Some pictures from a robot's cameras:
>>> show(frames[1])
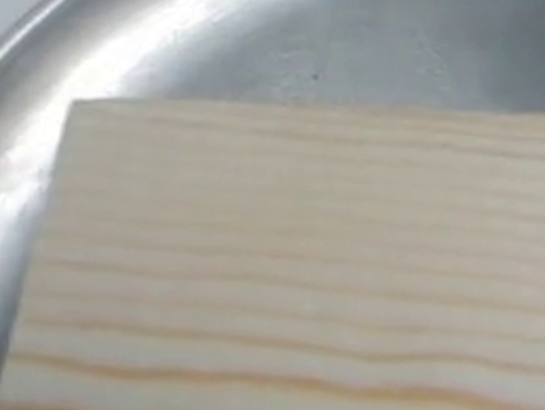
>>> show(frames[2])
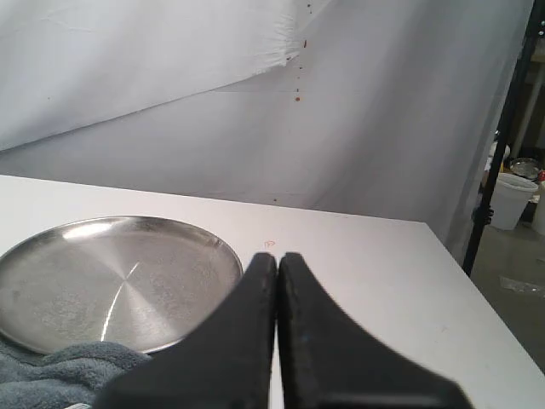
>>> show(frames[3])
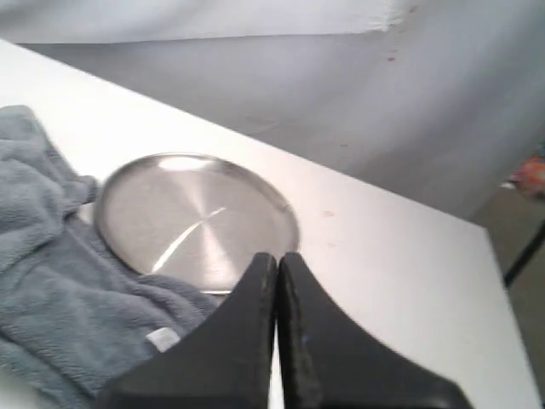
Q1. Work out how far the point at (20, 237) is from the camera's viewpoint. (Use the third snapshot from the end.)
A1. 208mm

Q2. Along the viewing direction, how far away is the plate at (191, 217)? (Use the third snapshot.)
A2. 555mm

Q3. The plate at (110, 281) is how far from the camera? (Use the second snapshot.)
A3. 470mm

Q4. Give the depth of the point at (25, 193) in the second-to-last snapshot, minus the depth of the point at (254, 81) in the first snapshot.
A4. 417mm

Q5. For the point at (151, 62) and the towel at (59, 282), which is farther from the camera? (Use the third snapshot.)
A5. the point at (151, 62)

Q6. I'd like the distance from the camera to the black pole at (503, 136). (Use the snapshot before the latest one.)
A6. 958mm

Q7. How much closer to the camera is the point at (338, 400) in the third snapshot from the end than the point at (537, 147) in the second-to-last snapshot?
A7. 3139mm

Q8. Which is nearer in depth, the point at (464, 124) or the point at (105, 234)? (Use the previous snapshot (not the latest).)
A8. the point at (105, 234)

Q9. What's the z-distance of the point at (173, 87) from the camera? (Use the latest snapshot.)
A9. 1038mm

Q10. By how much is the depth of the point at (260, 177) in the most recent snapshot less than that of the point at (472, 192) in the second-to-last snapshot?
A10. 389mm

